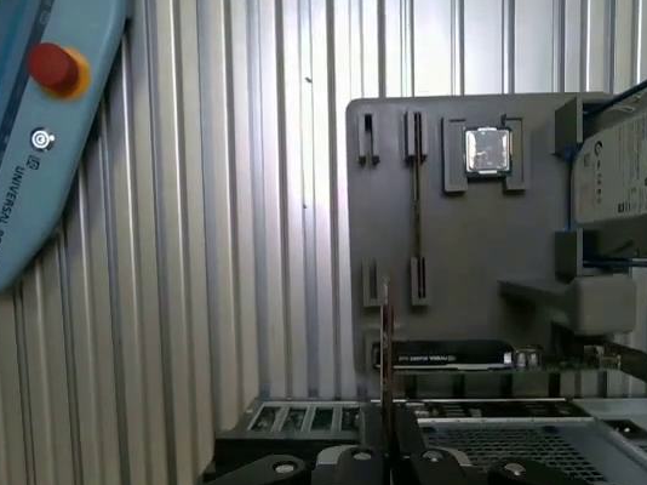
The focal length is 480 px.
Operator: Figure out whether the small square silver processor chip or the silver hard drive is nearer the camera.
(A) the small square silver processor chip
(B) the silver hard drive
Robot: B
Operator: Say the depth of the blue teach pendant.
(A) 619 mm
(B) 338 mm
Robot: B
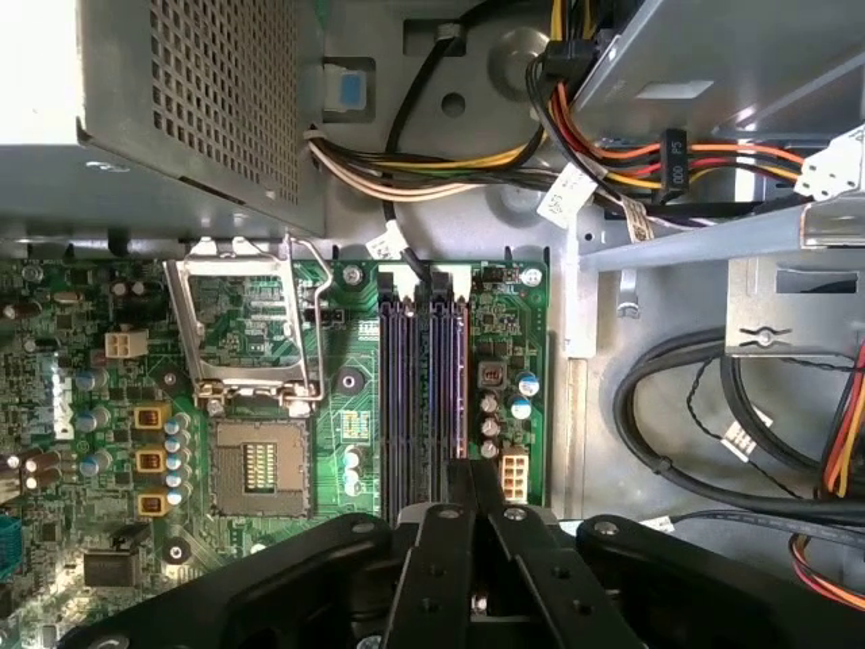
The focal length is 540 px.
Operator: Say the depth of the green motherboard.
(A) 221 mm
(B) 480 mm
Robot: A
